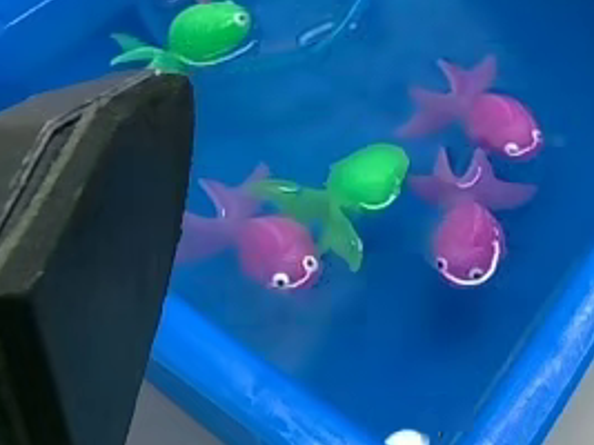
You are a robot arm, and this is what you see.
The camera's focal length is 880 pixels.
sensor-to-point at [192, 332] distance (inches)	6.1
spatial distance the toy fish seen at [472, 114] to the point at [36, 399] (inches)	7.5
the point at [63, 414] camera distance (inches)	2.7
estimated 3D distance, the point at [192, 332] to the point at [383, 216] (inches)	3.3
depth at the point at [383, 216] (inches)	8.9
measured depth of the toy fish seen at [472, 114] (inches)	9.4
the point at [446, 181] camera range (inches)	9.1
